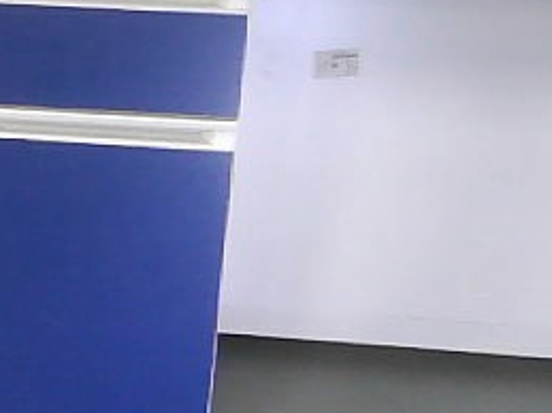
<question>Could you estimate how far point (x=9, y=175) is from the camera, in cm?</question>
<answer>108</answer>
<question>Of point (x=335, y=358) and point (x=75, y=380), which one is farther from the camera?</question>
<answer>point (x=335, y=358)</answer>
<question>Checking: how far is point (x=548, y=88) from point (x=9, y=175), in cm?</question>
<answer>72</answer>
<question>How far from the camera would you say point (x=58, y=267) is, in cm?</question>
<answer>114</answer>
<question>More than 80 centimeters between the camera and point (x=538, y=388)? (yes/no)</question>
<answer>Yes</answer>
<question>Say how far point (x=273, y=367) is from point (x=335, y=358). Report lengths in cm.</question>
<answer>10</answer>
